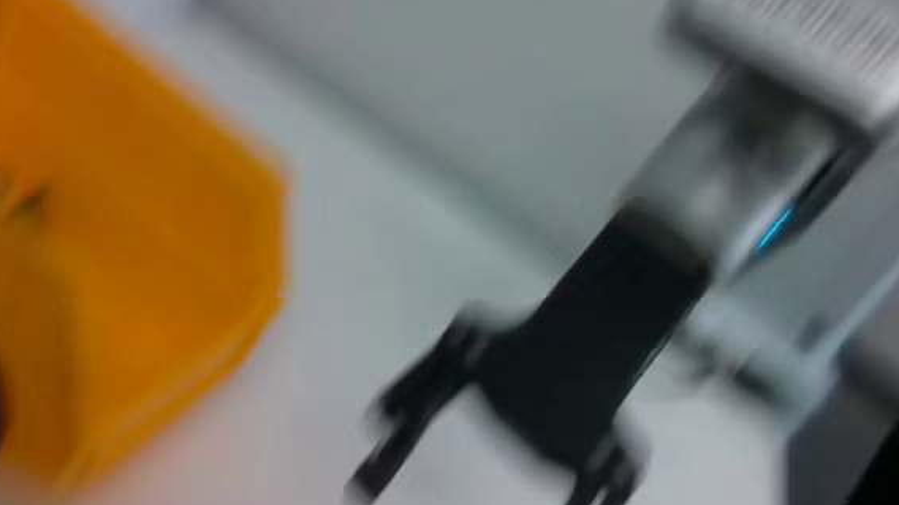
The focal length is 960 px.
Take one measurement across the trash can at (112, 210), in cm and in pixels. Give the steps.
Real size ≈ 20.9 cm
Edge pixels: (112, 34), (112, 469)
Apparent size = 469 - 34 = 435 px
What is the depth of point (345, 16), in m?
0.808
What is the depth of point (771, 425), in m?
0.697
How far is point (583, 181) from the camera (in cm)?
80.3
